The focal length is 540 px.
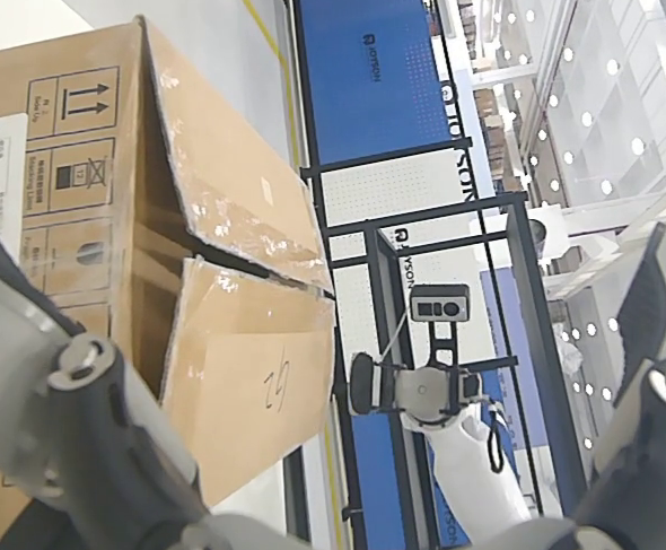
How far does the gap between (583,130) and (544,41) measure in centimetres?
108.9

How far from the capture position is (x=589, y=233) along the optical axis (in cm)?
553.9

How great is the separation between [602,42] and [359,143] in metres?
3.542

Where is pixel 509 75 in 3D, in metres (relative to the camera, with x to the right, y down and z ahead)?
(1.789, -2.023, 5.170)

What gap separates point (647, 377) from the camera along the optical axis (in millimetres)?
77

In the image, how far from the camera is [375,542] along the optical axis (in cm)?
310.8

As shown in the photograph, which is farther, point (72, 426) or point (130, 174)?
point (130, 174)

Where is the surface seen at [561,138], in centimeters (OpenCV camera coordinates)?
(249.8, -148.0, 558.3)

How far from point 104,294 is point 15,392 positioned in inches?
5.95

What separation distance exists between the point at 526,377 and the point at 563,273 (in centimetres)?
307.5

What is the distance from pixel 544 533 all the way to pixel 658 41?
5.804m

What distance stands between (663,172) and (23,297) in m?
5.981

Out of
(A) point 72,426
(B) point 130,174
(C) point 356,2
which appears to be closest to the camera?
(A) point 72,426

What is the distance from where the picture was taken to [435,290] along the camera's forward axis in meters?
0.609

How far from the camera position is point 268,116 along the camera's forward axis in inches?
120.55

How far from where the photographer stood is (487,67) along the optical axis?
5.199 m

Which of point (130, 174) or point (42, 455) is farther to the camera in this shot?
point (130, 174)

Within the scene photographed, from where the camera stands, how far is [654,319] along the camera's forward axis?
93mm

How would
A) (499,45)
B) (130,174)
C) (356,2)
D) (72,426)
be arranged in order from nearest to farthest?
(72,426) → (130,174) → (356,2) → (499,45)

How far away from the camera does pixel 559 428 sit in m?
1.125

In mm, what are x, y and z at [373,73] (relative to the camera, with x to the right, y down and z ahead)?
(258, -1328, 3462)

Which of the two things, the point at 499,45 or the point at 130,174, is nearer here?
the point at 130,174

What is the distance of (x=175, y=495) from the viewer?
7.9 centimetres
